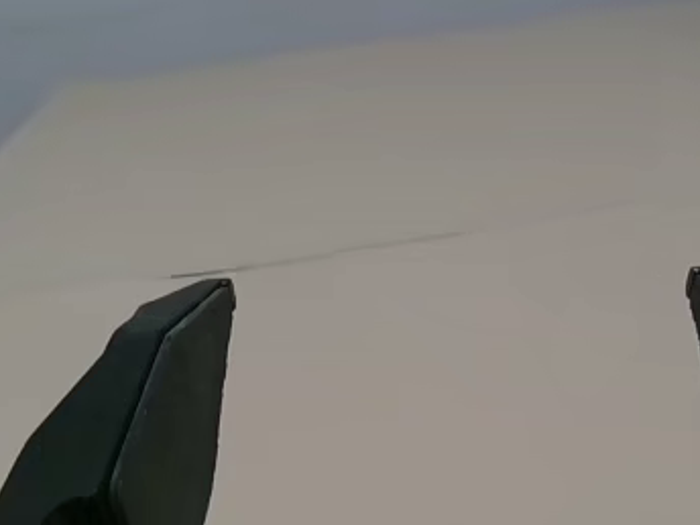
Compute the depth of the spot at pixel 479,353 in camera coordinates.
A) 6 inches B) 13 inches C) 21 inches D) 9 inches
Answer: B
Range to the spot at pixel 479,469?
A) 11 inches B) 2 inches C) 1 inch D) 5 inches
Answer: A
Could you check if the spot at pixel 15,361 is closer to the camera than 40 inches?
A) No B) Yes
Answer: B
